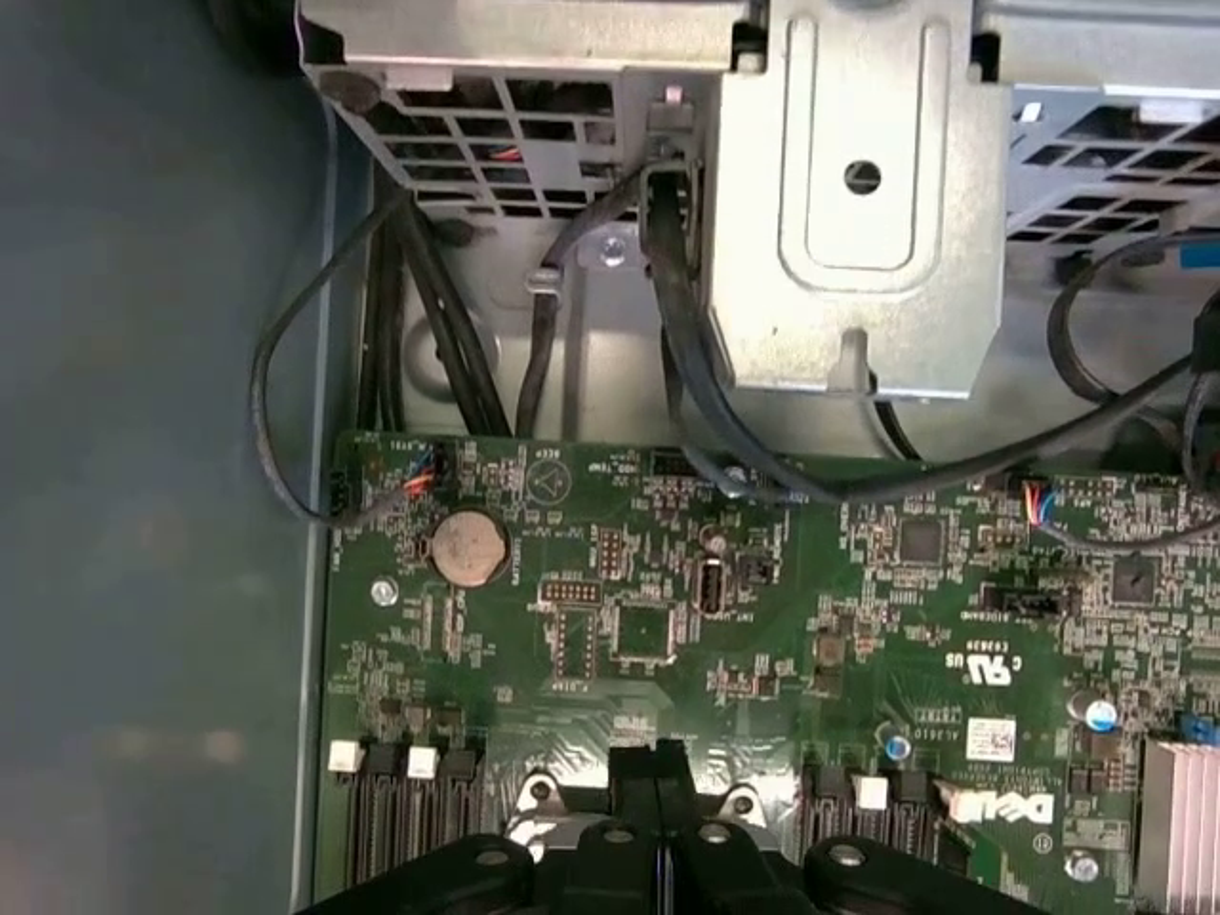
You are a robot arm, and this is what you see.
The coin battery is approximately 21 mm in width.
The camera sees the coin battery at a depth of 203 mm.
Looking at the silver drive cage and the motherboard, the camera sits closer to the silver drive cage.
